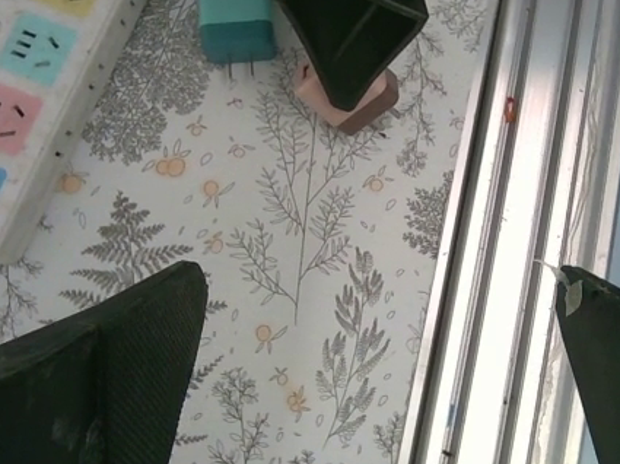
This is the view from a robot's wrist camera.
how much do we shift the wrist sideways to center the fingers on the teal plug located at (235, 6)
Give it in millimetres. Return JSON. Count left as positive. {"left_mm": 83}
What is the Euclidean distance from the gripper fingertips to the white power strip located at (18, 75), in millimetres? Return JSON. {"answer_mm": 264}
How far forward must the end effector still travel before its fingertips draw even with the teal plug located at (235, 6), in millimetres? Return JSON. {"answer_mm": 212}
